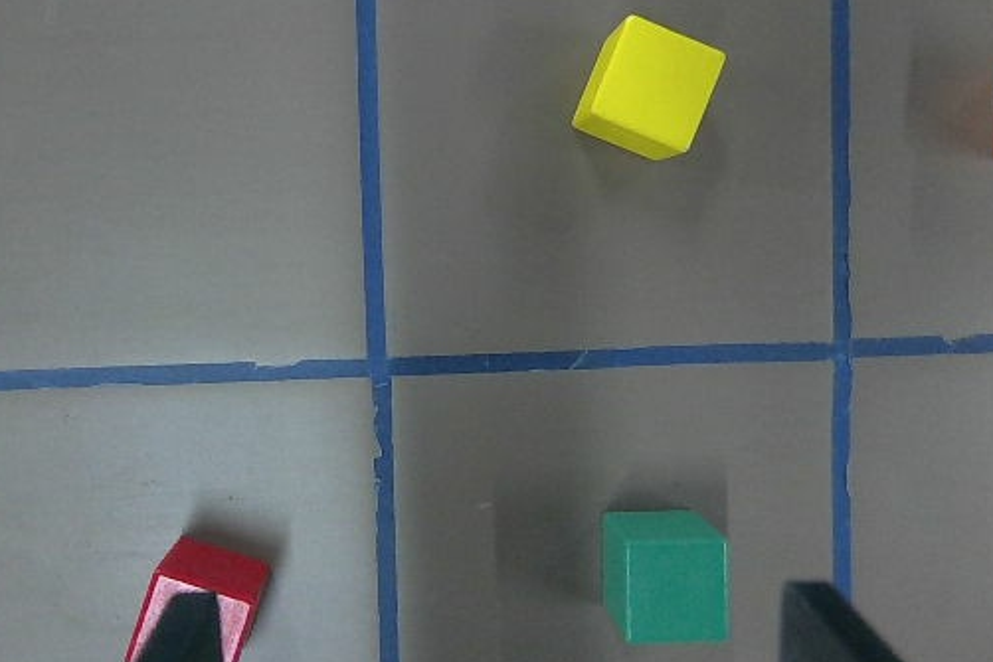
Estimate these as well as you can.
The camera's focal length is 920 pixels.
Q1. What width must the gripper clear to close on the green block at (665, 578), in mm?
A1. 63 mm

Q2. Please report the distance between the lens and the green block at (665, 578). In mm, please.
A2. 431 mm

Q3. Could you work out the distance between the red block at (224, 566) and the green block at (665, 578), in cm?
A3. 21.6 cm

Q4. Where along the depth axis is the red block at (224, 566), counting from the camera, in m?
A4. 0.459 m

